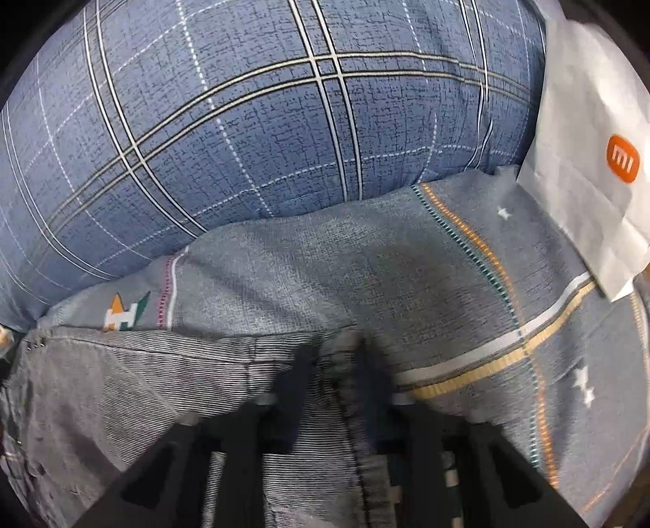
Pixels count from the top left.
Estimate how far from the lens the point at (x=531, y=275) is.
It's roughly 5.9 in from the lens.

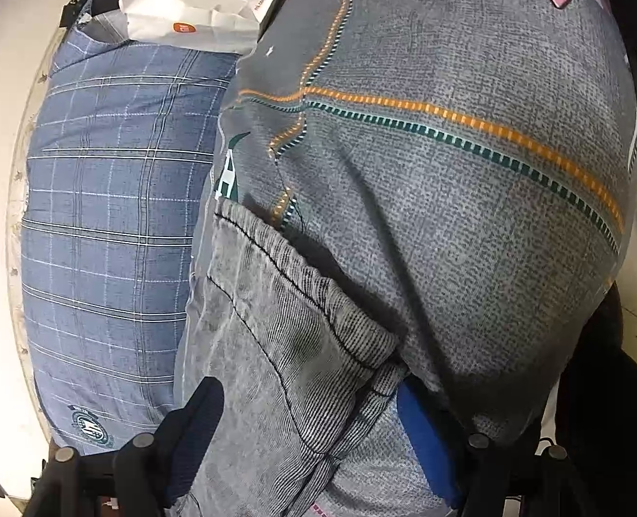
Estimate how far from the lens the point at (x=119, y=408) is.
It's roughly 19.7 in from the lens.

